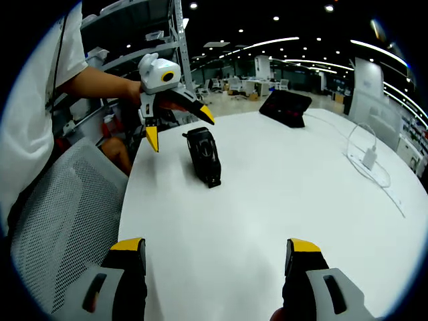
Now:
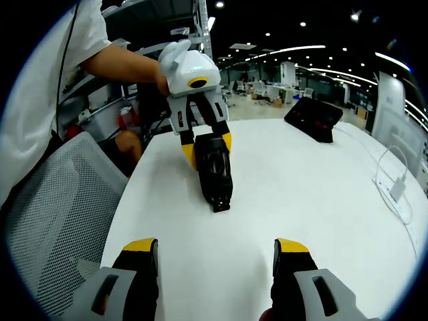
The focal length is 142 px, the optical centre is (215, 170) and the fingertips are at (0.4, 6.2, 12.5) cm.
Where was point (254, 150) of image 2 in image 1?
[234, 140]
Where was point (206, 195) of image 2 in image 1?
[201, 176]
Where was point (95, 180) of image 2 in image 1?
[98, 181]
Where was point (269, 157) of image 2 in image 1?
[248, 144]
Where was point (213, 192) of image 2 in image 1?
[206, 173]
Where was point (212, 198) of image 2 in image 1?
[206, 177]
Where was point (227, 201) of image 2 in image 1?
[218, 178]
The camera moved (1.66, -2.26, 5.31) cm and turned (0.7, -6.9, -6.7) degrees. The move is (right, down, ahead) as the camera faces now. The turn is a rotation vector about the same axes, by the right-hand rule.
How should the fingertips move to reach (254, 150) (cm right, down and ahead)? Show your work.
Match in image 1: (234, 140)
Lens distortion: small
With the camera's turn undone = (234, 140) rotated by (-0.7, 6.9, 6.7) degrees = (255, 145)
Disparity in y = 145 - 150 = -5 px, too small to triangulate
Estimated depth ≈ 32.4 cm
Right of the camera ≈ 9.1 cm
Down from the camera ≈ -4.9 cm
From the fingertips = (right, down, depth) - fingertips = (9.1, -4.9, 32.4) - (0.4, 6.2, 12.5) = (8.7, -11.1, 19.9) cm
Between the fingers? no
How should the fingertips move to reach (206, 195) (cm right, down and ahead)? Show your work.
Match in image 1: (201, 176)
Lens distortion: small
With the camera's turn undone = (201, 176) rotated by (-0.7, 6.9, 6.7) degrees = (217, 177)
Disparity in y = 177 - 195 = -18 px
Pixels from centre = 177 - 170 = 7 px
Depth = (focal length · move down - pixels from centre · move ahead) / disparity = (142 · (-2.26) - 7 · 5.31) / (-18) = (-320.92 - 37.17) / (-18) = -358.09 / (-18) = 19.9 cm
Right of the camera = (x - centre x) · depth / focal length = (206 - 215) · 19.9 / 142 = -1.3 cm
Down from the camera = (y - centre y) · depth / focal length = (195 - 170) · 19.9 / 142 = 3.5 cm
From the fingertips = (right, down, depth) - fingertips = (-1.3, 3.5, 19.9) - (0.4, 6.2, 12.5) = (-1.7, -2.7, 7.4) cm
Between the fingers? no
